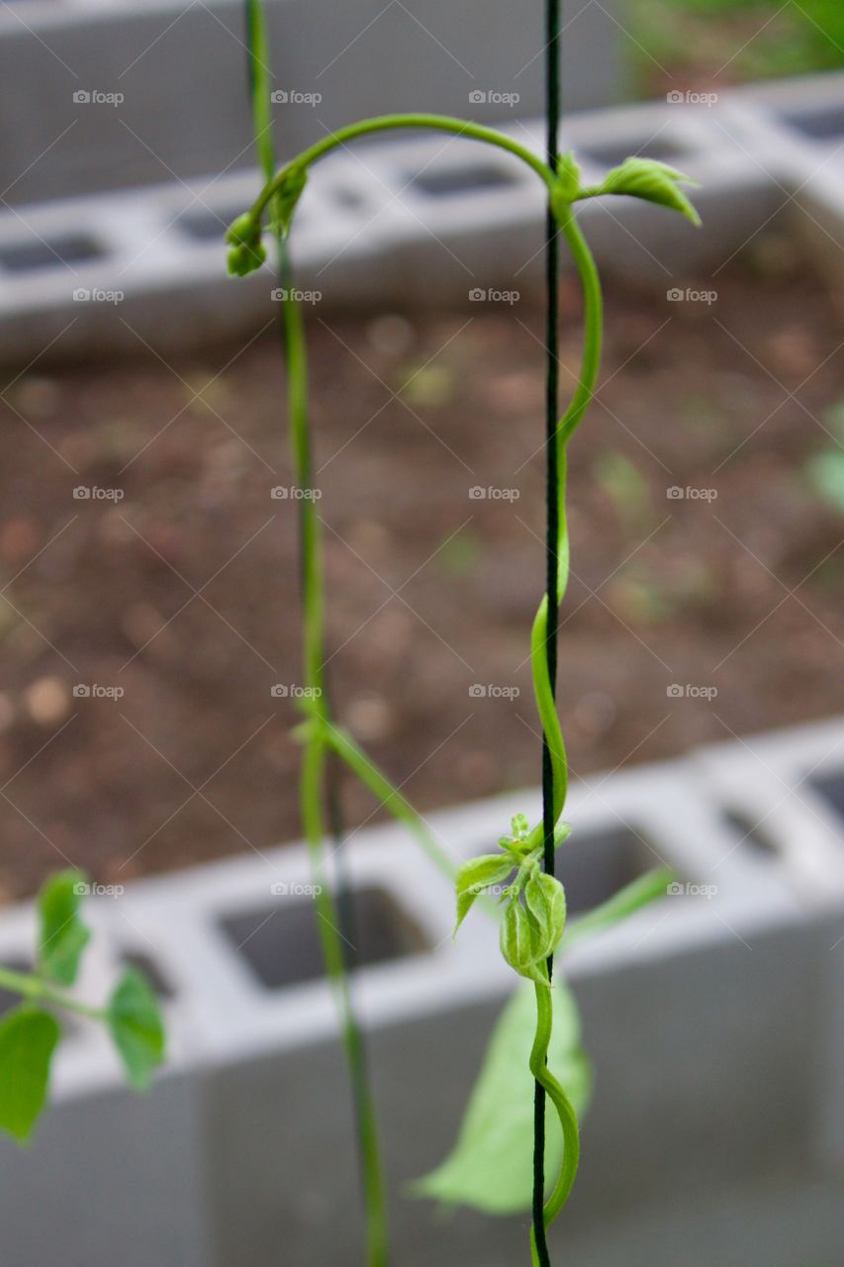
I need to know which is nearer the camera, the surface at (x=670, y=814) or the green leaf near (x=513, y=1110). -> Of the surface at (x=670, y=814) and the green leaf near (x=513, y=1110), the shallower in depth is the green leaf near (x=513, y=1110).
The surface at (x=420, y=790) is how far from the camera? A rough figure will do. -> Along the camera's viewing axis, the surface at (x=420, y=790) is 2.3 metres out.
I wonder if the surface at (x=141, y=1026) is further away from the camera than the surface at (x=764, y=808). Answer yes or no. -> no
